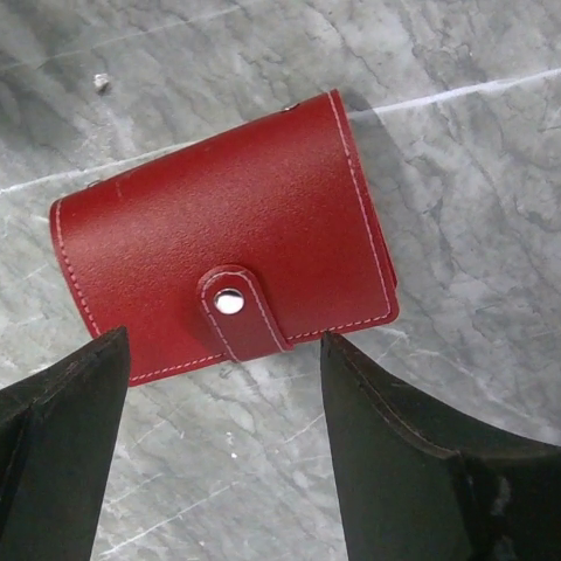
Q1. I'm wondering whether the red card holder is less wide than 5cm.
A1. No

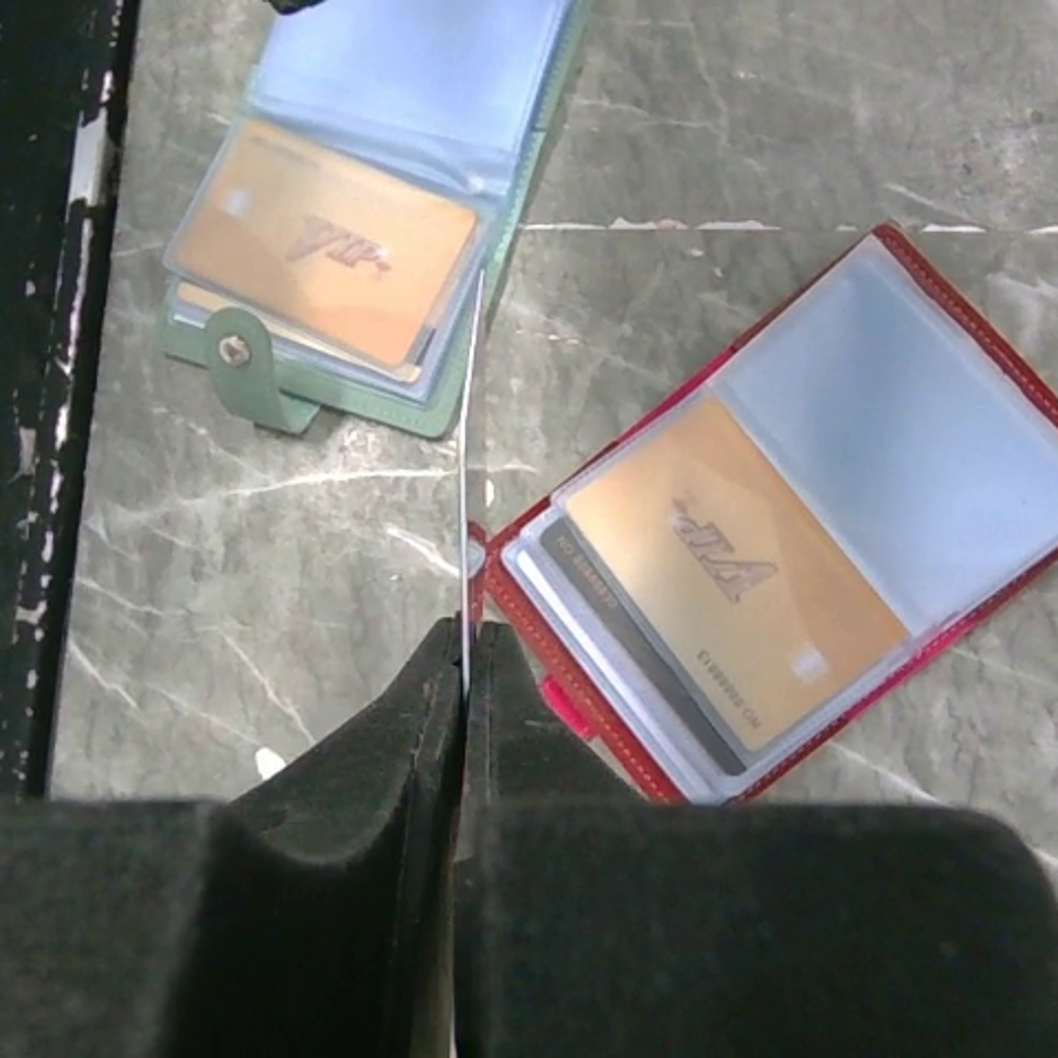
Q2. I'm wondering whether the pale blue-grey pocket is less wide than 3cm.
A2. No

